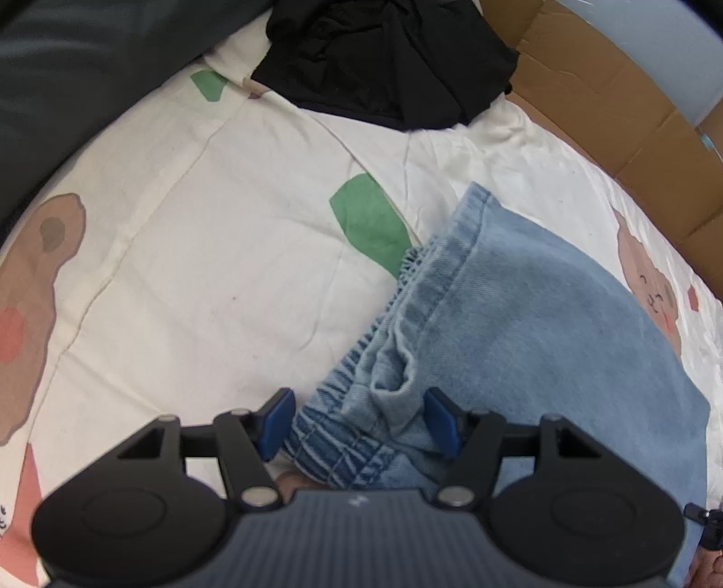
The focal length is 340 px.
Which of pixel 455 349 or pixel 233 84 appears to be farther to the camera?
pixel 233 84

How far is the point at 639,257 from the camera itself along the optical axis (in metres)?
0.328

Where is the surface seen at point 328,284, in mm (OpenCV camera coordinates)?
(-18, -16, 184)

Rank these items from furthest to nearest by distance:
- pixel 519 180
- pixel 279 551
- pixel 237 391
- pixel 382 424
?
pixel 519 180 → pixel 237 391 → pixel 382 424 → pixel 279 551

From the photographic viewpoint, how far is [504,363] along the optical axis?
0.524ft

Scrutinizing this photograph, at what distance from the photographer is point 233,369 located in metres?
0.158

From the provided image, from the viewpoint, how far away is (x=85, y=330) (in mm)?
141

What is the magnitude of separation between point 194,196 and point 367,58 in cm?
19.8

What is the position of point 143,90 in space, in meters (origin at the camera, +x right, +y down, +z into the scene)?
(-0.187, -0.192, 0.193)

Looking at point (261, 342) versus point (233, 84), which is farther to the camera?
point (233, 84)

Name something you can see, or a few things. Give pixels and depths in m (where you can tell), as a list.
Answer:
- bunched elastic waistband (343, 434): 0.125 m
- dark grey duvet (68, 68)
- cream bedsheet (203, 253): 0.173 m
- crumpled black garment (384, 59): 0.239 m

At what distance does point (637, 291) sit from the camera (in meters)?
0.294

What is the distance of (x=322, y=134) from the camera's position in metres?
0.222

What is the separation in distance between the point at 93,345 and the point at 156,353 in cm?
4.2

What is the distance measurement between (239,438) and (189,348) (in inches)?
3.80

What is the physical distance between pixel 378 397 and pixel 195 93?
0.283 m

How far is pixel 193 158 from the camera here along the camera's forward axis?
194mm

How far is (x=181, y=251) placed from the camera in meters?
0.171
